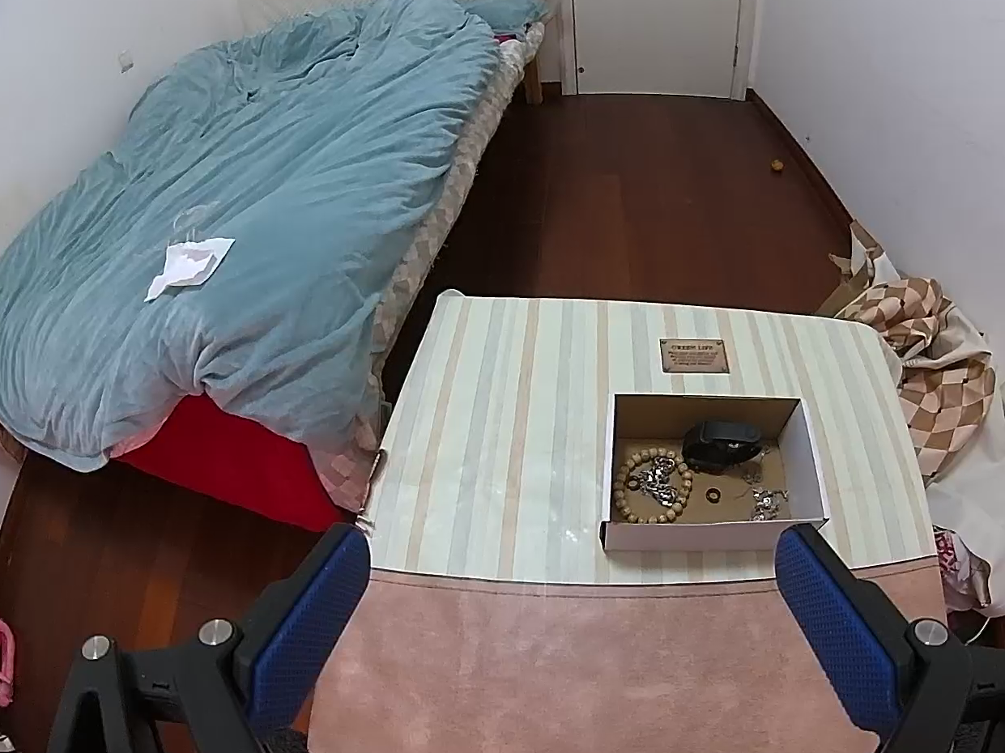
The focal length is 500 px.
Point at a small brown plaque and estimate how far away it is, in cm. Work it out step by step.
Position in the image: (693, 355)
Edges: (661, 356), (726, 356)
Apparent size = 726 - 661 = 65 px
Physical size ~ 7.5 cm
Distance = focal length * physical size / apparent size = 500 * 7.5 / 65 = 57.7 cm
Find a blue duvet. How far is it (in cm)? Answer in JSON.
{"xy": [243, 222], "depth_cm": 48.2}
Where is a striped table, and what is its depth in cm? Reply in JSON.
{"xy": [500, 415], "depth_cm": 50.3}
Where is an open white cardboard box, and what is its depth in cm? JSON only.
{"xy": [709, 535], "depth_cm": 37.0}
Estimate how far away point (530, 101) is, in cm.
213.3
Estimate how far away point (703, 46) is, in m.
1.945
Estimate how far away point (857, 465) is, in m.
0.445
